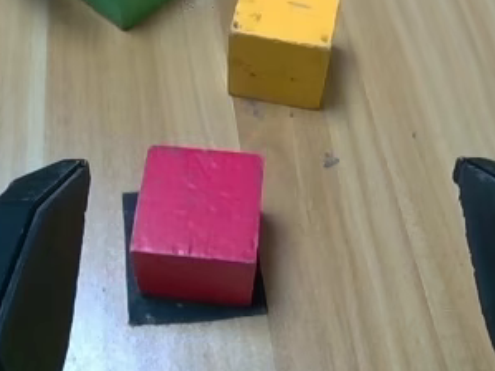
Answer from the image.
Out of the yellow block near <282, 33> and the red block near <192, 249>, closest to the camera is the red block.
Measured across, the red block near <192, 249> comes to 1.5 inches.
